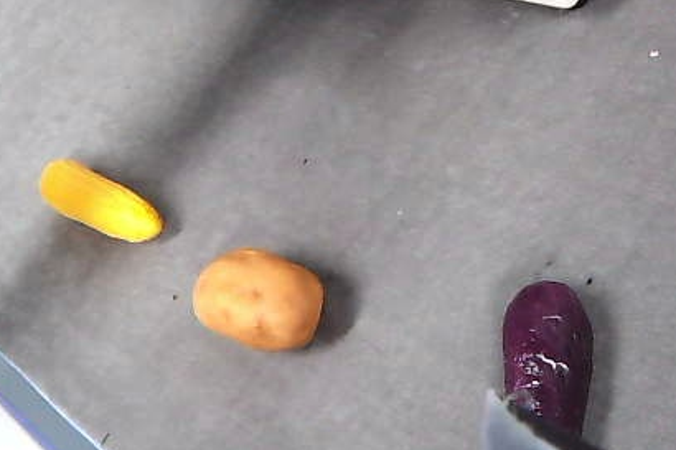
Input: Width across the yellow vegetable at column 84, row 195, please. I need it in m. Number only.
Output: 0.038
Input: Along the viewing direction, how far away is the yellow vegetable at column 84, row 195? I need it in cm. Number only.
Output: 59.0
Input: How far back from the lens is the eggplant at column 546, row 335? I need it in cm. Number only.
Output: 38.3
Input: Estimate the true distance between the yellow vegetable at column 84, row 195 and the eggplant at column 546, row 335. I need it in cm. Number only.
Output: 36.0
